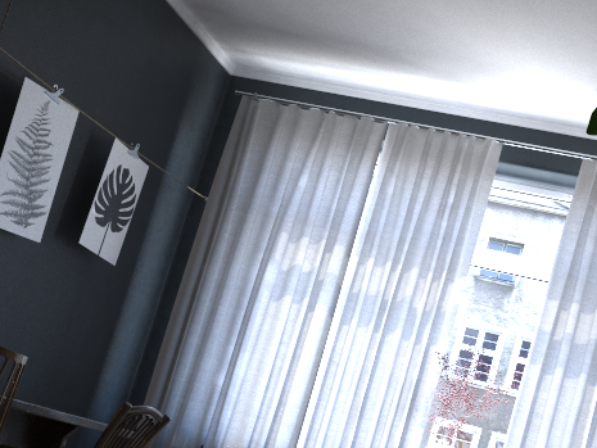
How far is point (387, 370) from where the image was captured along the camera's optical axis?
608 centimetres

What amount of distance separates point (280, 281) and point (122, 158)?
1.14 meters

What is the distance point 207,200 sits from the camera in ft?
21.9

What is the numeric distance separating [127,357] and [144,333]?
0.20 m

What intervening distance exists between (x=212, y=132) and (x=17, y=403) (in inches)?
150

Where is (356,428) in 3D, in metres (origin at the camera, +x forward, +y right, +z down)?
(5.99, 0.31, 1.09)

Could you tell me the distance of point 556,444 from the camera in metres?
5.66

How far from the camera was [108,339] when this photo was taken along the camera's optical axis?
6346mm

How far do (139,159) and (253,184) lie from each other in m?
0.82

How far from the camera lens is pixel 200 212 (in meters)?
6.89

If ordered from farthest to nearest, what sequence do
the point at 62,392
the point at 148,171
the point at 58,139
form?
the point at 148,171 > the point at 62,392 > the point at 58,139

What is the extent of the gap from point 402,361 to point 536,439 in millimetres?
820

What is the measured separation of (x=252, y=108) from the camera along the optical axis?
22.4 ft

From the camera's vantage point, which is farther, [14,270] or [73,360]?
[73,360]

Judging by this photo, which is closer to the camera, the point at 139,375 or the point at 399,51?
the point at 399,51

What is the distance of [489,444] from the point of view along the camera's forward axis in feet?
20.3

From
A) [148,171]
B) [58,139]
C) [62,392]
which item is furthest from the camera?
[148,171]

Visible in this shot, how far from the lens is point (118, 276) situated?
6323mm

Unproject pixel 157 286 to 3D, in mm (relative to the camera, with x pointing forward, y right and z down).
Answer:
(6755, -831, 374)

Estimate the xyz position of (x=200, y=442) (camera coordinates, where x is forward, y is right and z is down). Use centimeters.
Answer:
(632, -55, 122)

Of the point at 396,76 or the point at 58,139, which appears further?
the point at 396,76

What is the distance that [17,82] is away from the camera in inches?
204

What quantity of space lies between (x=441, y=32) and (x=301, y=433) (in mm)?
2226
